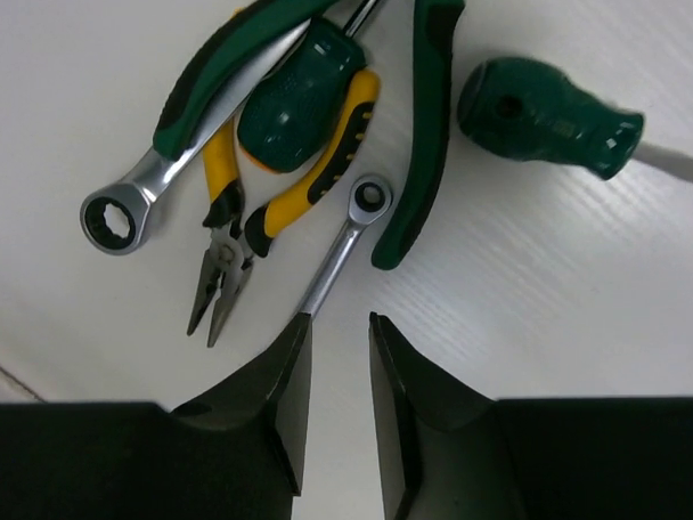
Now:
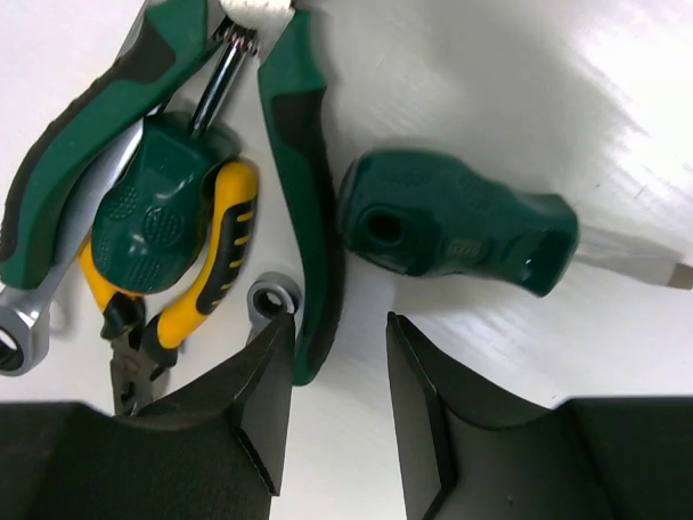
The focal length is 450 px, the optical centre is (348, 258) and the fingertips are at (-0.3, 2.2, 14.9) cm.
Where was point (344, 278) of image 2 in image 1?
[441, 174]
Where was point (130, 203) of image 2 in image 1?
[288, 86]
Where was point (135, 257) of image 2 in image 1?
[278, 133]
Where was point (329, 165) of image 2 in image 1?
[452, 73]
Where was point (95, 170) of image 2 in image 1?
[251, 64]
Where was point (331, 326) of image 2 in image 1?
[421, 220]
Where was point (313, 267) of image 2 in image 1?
[423, 160]
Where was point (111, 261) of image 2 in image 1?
[257, 136]
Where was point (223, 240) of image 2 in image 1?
[347, 132]
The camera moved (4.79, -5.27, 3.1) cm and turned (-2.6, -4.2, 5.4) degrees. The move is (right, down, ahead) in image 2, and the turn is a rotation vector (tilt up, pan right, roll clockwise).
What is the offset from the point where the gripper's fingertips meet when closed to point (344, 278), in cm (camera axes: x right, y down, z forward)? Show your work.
In image 1: (441, 174)
Lens distortion: small
Without the rotation = (441, 174) rotated by (2.6, 4.2, -5.4) degrees = (467, 141)
Disparity in y = 141 − 278 = -137 px
Pixels from centre = 141 − 258 = -117 px
Depth = (focal length × move down − pixels from centre × move ahead) ÷ disparity = (450 × (-5.27) − (-117) × 3.1) ÷ (-137) = (-2371.5 − (-362.7)) ÷ (-137) = -2008.8 ÷ (-137) = 14.7 cm
Right of the camera = (x − centre x) × depth ÷ focal length = (344 − 348) × 14.7 ÷ 450 = -0.1 cm
Down from the camera = (y − centre y) × depth ÷ focal length = (278 − 258) × 14.7 ÷ 450 = 0.7 cm
From the fingertips = (right, down, depth) − fingertips = (-0.1, 0.7, 14.7) − (-0.3, 2.2, 14.9) = (0.2, -1.5, -0.2) cm
If I closed now, would that point be between the fingertips? maybe
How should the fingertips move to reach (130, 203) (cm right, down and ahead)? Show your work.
In image 1: (288, 86)
Lens distortion: small
Without the rotation = (288, 86) rotated by (2.6, 4.2, -5.4) degrees = (303, 69)
Disparity in x = 303 − 130 = 173 px
Pixels from centre = 303 − 348 = -45 px
Depth = (focal length × move right − pixels from centre × move ahead) ÷ disparity = (450 × 4.79 − (-45) × 3.1) ÷ 173 = (2155.5 − (-139.5)) ÷ 173 = 2295 ÷ 173 = 13.3 cm
Right of the camera = (x − centre x) × depth ÷ focal length = (130 − 348) × 13.3 ÷ 450 = -6.4 cm
Down from the camera = (y − centre y) × depth ÷ focal length = (203 − 258) × 13.3 ÷ 450 = -1.6 cm
From the fingertips = (right, down, depth) − fingertips = (-6.4, -1.6, 13.3) − (-0.3, 2.2, 14.9) = (-6.1, -3.8, -1.6) cm
If I closed now, would that point be between the fingertips? no
